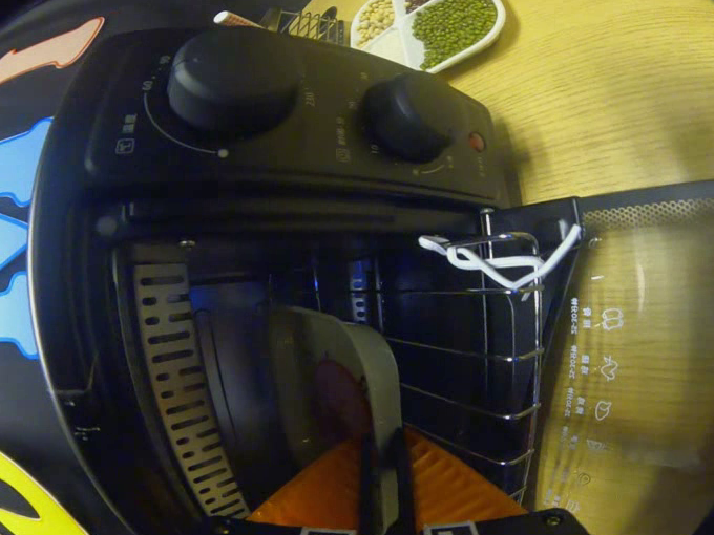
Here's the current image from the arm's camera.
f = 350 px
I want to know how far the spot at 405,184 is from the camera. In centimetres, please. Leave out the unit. 10.9
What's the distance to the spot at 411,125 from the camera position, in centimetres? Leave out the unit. 9.8
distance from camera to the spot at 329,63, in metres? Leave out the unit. 0.097
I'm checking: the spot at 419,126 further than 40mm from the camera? Yes
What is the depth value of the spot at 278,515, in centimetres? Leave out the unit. 6.8
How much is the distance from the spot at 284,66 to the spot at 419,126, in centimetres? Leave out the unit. 4.8
